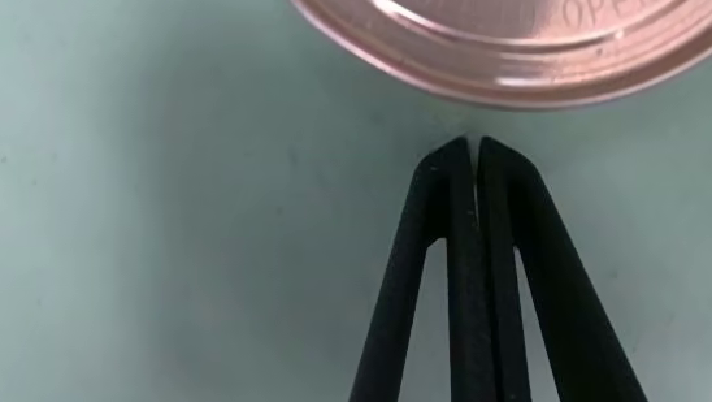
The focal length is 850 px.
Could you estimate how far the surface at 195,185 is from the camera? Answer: 117 mm
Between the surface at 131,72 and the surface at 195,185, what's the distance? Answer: 17 mm
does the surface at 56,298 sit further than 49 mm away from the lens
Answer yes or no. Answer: yes
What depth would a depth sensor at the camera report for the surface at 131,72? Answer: 113 mm
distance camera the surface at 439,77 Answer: 104 mm
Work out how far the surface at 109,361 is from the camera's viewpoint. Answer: 123 mm
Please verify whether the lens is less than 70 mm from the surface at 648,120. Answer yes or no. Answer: no
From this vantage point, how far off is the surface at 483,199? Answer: 100 mm
